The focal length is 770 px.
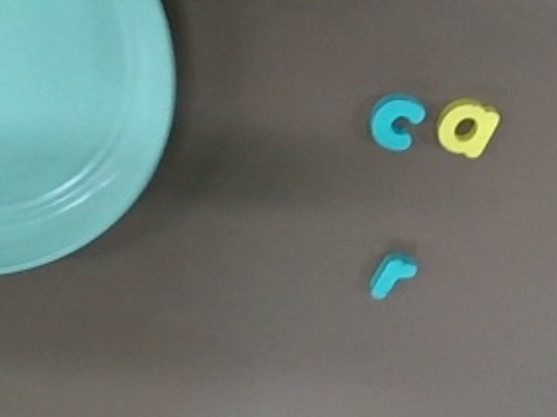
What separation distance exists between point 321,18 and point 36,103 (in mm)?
127

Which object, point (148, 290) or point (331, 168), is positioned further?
point (148, 290)

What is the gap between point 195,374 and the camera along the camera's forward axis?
420 mm

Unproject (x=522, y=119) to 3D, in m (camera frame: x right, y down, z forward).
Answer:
(0.113, -0.041, 0.349)

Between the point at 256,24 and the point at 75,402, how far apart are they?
0.236m

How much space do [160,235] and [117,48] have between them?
9.7 cm

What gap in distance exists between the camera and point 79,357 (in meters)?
0.410

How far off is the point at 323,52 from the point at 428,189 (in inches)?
3.42

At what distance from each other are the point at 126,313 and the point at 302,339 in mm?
94

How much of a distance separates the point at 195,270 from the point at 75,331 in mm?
74

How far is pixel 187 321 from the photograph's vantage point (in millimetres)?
401

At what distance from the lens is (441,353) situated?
1.382 feet

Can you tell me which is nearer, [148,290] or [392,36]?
[392,36]

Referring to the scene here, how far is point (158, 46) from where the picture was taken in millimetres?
298

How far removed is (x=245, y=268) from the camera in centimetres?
38.5

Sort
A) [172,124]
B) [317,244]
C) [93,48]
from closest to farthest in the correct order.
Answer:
1. [93,48]
2. [172,124]
3. [317,244]

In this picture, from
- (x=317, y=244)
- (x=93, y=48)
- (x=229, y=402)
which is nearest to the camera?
(x=93, y=48)

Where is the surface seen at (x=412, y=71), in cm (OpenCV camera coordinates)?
(5.9, -6.0, 33.5)

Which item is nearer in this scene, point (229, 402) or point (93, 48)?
point (93, 48)

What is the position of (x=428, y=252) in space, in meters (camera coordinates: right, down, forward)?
(0.076, 0.023, 0.385)

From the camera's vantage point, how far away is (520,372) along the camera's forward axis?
16.99 inches

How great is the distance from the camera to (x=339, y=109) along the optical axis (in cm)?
34.2

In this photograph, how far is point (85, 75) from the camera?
0.324 meters
